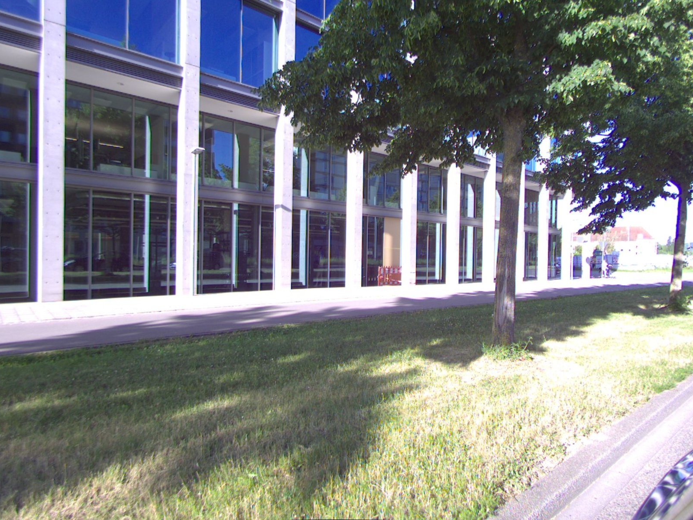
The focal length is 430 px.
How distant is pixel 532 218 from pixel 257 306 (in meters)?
27.8

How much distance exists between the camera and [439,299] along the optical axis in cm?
1489

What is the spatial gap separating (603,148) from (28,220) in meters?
18.0

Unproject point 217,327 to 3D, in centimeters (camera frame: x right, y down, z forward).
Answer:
(-258, 130, 853)

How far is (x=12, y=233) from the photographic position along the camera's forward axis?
41.0ft

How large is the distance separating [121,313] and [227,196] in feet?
25.3

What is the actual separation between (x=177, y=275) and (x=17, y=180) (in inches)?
206

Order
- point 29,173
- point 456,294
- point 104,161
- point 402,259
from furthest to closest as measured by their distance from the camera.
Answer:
1. point 104,161
2. point 402,259
3. point 456,294
4. point 29,173

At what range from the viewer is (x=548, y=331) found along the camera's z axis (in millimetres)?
8510

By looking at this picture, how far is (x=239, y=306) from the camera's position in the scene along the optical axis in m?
11.6

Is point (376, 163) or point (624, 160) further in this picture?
point (624, 160)

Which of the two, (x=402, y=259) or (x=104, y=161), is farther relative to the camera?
(x=104, y=161)

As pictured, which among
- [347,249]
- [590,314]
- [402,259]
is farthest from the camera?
[402,259]

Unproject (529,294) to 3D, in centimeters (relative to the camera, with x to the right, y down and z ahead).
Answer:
(769, 138, 1825)

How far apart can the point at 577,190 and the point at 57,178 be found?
52.2 feet

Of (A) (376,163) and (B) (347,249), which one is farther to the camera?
(B) (347,249)

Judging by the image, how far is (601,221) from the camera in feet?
48.0

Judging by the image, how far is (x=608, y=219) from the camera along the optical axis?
47.0ft

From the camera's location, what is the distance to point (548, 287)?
22.2 metres

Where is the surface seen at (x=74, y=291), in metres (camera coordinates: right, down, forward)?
(-9.61, 1.07, 15.05)

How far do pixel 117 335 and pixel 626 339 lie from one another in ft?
29.6

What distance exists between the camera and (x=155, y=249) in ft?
54.5

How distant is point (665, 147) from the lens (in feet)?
38.0
